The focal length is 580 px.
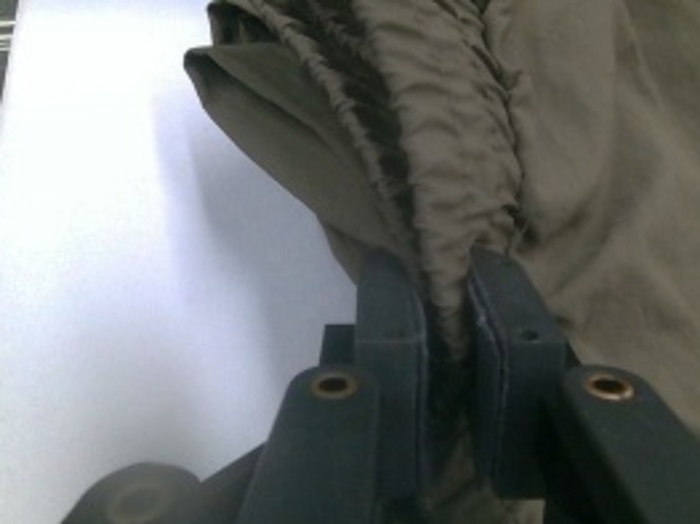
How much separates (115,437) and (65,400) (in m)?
0.015

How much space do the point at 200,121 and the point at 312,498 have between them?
153 mm

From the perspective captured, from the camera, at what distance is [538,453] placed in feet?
0.248

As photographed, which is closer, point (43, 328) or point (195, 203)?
point (43, 328)

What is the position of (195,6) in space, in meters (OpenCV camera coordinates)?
(-0.055, -0.093, 0.212)

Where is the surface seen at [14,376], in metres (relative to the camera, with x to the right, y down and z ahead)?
(-0.078, 0.027, 0.140)

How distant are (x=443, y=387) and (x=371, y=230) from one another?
0.034m

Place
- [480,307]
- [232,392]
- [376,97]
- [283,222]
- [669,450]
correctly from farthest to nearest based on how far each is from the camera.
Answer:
[283,222], [232,392], [376,97], [480,307], [669,450]

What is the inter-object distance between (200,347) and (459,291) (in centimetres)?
8.0

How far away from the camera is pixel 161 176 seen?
6.80 inches

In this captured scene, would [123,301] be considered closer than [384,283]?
No

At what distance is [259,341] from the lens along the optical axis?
0.149 meters

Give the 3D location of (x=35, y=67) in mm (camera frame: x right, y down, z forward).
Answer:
(-99, -62, 189)

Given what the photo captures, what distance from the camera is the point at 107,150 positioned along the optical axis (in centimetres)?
17.6

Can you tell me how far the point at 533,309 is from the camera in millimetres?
80

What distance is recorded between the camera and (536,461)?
0.076 metres

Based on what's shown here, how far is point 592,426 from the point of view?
0.061 meters

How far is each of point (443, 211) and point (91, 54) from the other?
0.155 m

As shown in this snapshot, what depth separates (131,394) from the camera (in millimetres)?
140

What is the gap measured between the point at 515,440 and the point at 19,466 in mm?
111

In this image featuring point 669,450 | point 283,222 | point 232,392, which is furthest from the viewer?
point 283,222

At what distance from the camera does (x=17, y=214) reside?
0.161m

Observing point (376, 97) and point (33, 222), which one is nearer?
point (376, 97)
